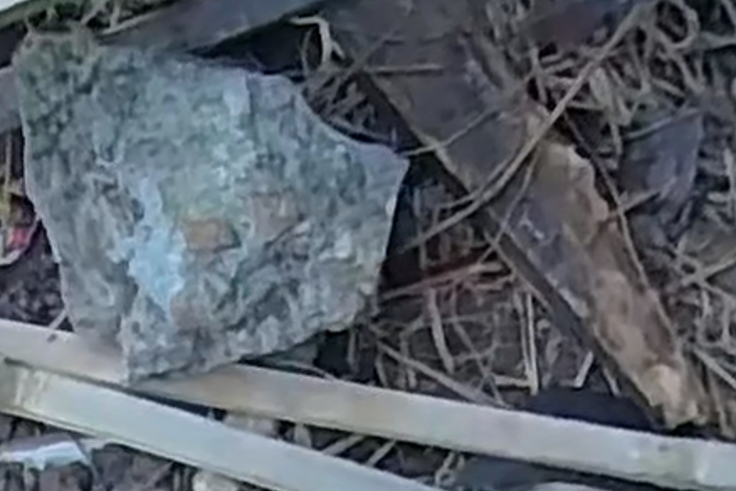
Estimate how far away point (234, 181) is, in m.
0.359
